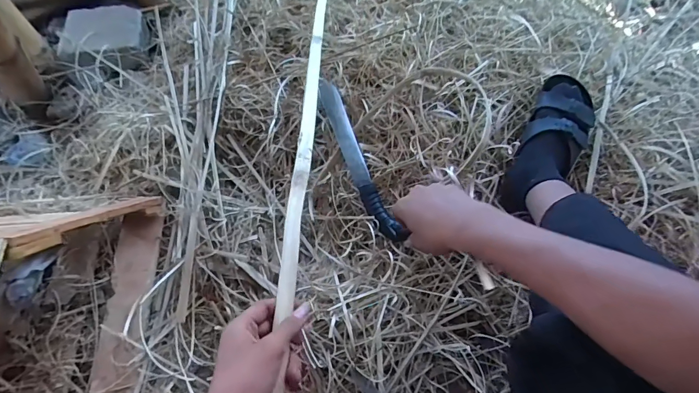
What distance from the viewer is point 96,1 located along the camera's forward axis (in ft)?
3.839

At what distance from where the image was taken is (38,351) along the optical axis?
646mm

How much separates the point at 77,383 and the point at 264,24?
80.8 centimetres

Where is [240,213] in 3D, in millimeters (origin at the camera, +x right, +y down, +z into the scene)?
(-220, 34, 781)

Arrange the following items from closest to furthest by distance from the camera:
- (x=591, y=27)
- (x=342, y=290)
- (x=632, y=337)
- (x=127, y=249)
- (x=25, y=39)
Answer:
(x=632, y=337), (x=342, y=290), (x=127, y=249), (x=591, y=27), (x=25, y=39)

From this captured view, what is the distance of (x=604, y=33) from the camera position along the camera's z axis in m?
0.811

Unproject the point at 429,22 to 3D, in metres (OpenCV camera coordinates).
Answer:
(0.169, -0.368, 0.822)

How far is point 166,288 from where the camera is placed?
71.4 centimetres

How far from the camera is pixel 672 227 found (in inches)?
24.40

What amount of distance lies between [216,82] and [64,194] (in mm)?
387

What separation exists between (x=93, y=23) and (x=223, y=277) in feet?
2.717

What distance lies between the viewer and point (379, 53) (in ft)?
2.647

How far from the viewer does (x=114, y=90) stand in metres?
0.931

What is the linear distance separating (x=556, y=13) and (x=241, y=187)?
785 mm

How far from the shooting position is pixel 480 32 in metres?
0.816

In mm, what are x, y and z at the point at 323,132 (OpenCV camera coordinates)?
(-55, -134, 813)

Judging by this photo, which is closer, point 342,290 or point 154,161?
point 342,290

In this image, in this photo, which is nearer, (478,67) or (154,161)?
(478,67)

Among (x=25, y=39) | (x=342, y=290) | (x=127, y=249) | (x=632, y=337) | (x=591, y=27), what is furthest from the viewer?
(x=25, y=39)

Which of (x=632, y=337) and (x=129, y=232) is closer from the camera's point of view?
(x=632, y=337)

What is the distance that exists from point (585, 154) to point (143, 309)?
0.837 metres

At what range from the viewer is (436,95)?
30.09 inches
